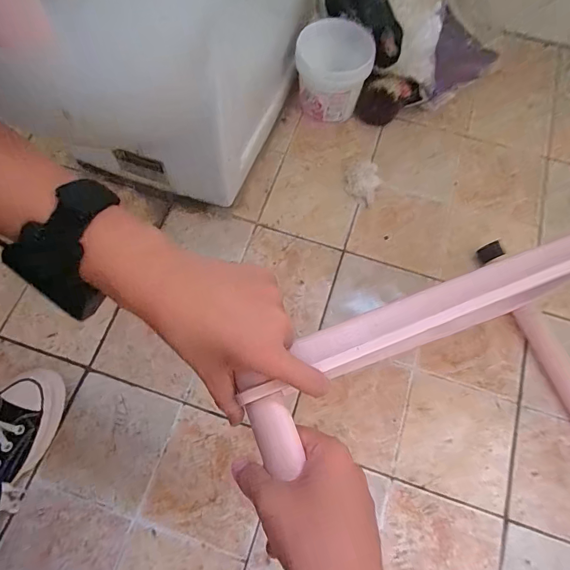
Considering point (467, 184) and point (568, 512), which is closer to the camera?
point (568, 512)

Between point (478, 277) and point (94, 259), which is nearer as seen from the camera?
point (94, 259)

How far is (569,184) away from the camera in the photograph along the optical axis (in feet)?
2.220

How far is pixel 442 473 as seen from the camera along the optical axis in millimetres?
513

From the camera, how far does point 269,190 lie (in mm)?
662

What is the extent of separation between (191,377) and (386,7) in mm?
613

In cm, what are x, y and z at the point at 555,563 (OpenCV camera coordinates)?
(33.5, 34.5, 48.0)

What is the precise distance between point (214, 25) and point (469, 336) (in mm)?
517

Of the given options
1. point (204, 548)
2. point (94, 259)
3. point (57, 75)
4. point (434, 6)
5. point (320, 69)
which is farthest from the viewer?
point (320, 69)

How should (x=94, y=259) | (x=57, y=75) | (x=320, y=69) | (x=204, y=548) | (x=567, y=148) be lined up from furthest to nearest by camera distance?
(x=567, y=148)
(x=320, y=69)
(x=204, y=548)
(x=57, y=75)
(x=94, y=259)

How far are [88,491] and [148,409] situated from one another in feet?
0.394

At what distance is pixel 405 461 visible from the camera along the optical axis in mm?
519

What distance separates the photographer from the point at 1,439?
470 millimetres

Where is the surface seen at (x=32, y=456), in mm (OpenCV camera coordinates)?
(-320, 216, 490)

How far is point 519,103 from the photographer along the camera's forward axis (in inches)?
28.53

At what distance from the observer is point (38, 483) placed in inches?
19.54

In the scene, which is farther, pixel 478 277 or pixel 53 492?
pixel 53 492

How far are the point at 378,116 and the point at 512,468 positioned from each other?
595mm

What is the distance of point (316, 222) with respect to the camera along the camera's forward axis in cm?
64.3

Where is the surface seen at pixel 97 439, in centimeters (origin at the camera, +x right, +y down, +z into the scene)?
(-25.3, 20.8, 52.3)

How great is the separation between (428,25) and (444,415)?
0.565 m

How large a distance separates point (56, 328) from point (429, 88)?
72.5 cm

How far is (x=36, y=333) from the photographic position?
0.572 m
